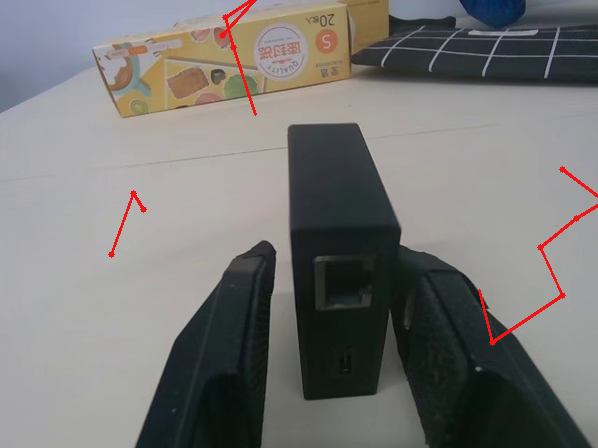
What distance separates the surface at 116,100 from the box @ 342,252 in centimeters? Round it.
Looks like 31 cm.

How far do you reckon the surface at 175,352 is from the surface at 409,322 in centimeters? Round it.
Somewhere around 5 cm.

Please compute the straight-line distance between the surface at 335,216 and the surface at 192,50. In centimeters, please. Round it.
~28 cm

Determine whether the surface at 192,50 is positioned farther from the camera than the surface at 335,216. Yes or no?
Yes.

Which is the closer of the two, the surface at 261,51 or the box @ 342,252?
The box @ 342,252 is the nearer one.

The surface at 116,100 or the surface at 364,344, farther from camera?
The surface at 116,100, I'd say.

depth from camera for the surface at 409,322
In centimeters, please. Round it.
About 8 cm from the camera.

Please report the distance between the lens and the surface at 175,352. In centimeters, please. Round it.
Looks like 6 cm.

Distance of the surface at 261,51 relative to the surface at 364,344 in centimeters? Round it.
~28 cm

